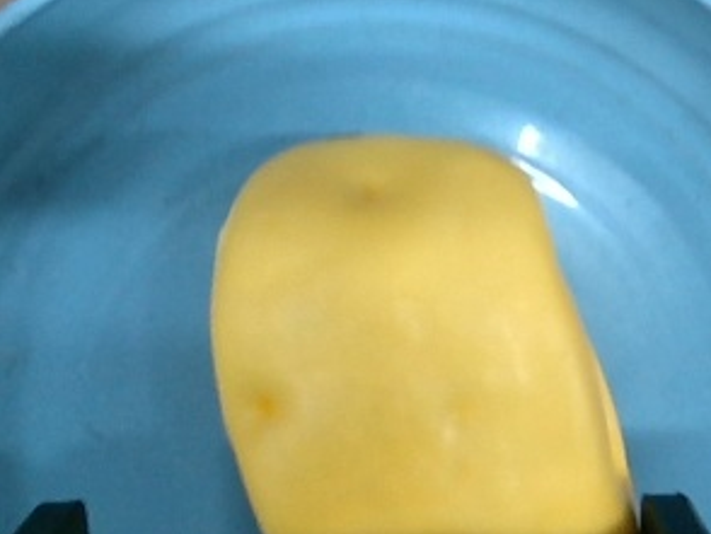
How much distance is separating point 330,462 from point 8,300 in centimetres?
7.2

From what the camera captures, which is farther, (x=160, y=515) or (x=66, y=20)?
(x=160, y=515)

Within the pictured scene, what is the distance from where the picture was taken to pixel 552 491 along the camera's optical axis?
12.9 cm

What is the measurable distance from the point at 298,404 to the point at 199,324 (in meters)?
0.045

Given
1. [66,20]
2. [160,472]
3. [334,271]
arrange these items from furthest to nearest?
[160,472] > [66,20] > [334,271]

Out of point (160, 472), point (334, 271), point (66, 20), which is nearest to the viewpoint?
point (334, 271)

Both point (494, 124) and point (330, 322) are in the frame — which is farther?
point (494, 124)

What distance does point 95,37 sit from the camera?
0.153 meters

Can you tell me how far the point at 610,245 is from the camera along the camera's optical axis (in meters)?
0.159

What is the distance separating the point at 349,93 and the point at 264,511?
6.8 cm

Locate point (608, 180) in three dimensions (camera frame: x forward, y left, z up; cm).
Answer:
(15.6, -4.3, 1.5)

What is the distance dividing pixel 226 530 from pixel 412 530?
55 millimetres

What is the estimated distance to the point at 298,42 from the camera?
0.154m

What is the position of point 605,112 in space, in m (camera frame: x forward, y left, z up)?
(0.152, -0.042, 0.026)

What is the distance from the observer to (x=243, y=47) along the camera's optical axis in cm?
15.5

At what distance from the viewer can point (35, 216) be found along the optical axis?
0.165 meters

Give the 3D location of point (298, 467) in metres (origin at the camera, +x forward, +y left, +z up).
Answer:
(0.130, 0.007, -0.027)

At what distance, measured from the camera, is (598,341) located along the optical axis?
0.532 feet

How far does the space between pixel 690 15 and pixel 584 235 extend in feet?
0.134

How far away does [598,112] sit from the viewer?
0.499 feet

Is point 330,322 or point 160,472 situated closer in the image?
point 330,322

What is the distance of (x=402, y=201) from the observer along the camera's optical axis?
0.128 m

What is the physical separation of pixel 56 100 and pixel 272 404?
0.220ft
